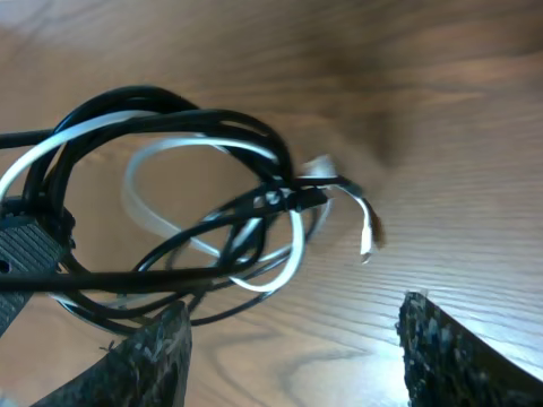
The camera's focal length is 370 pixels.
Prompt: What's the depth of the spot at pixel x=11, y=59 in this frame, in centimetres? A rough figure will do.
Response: 71 centimeters

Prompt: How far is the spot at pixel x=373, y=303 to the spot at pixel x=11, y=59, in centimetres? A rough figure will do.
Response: 80 centimeters

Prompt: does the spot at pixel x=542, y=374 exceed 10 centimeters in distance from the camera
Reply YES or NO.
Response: YES

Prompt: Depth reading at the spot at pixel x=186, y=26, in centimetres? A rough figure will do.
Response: 39 centimeters

